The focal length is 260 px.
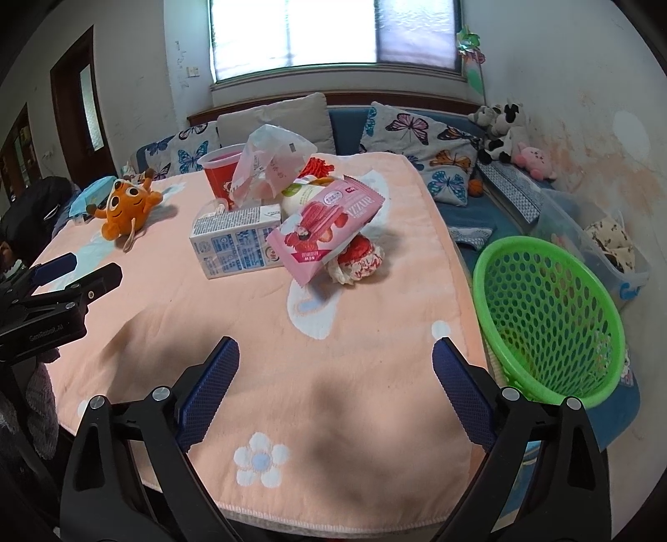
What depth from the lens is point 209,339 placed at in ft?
0.74

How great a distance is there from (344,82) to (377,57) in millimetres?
367

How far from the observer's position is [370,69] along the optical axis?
1.49m

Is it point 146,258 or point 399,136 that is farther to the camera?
point 399,136

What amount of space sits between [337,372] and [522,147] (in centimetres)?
129.6

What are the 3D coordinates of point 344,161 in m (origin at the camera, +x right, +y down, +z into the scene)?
(0.020, -0.254, 0.573)

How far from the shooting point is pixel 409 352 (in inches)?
8.25

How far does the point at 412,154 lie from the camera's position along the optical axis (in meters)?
1.09

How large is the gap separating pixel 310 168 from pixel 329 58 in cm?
182.4

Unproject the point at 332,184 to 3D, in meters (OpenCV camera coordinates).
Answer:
(-0.003, -0.090, 0.265)

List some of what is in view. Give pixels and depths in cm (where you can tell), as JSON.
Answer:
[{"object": "crumpled clear bag", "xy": [271, 160]}, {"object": "green perforated basket", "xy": [545, 317], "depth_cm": 34.3}, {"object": "white milk carton", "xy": [236, 242], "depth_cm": 26.7}, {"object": "red cup", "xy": [220, 174], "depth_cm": 32.1}, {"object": "orange plush toy", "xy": [124, 206], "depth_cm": 36.5}, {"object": "pink snack packet", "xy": [325, 227], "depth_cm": 24.4}]

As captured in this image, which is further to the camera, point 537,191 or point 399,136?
point 399,136

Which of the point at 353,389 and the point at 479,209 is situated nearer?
the point at 353,389

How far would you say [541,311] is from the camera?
1.143 feet

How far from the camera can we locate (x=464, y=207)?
39.42 inches

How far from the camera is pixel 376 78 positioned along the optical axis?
4.997 feet

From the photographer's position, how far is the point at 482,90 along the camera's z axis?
3.663ft

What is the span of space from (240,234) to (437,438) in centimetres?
26.7
